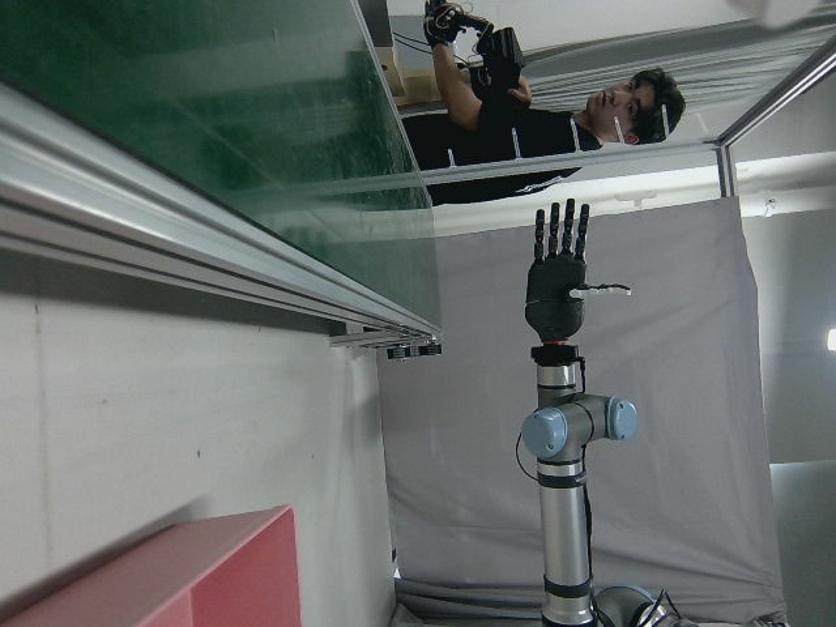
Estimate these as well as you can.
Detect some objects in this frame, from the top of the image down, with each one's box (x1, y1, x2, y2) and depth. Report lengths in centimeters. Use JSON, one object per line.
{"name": "green glass panel", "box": [0, 0, 440, 324], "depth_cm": 29.7}
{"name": "gray curtain", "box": [379, 199, 784, 623], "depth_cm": 145.6}
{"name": "pink box", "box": [4, 507, 302, 627], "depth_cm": 54.6}

